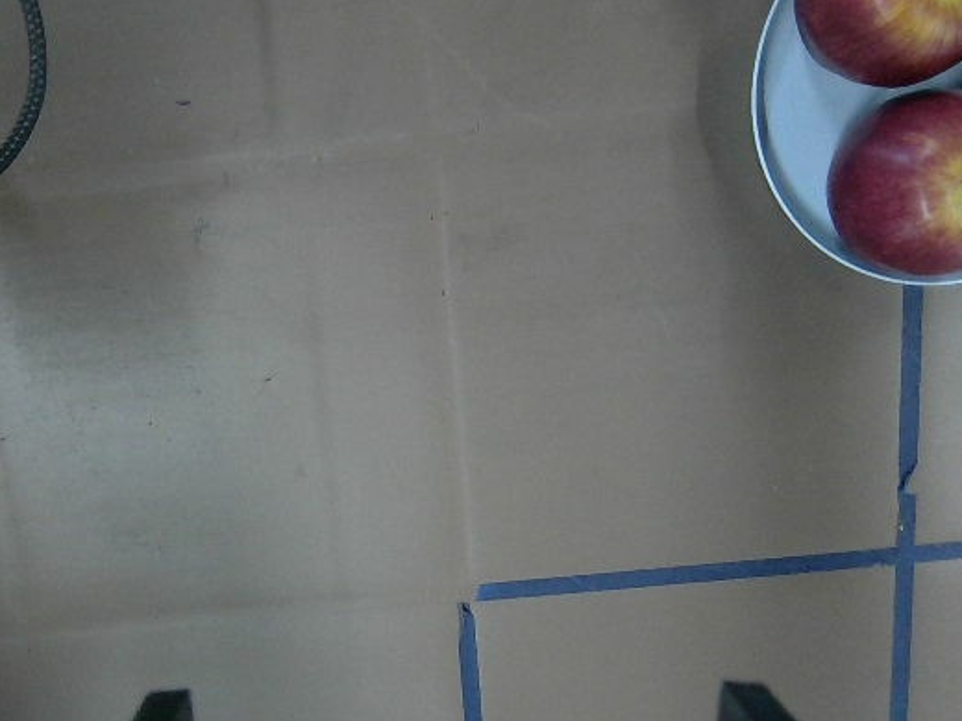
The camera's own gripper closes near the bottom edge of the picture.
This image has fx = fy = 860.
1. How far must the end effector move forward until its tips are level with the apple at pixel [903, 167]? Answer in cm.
Close to 20.9cm.
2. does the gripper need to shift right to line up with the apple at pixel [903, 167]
yes
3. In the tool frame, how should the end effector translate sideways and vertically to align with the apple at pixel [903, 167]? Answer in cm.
It's 19.9cm to the right and 13.3cm up.
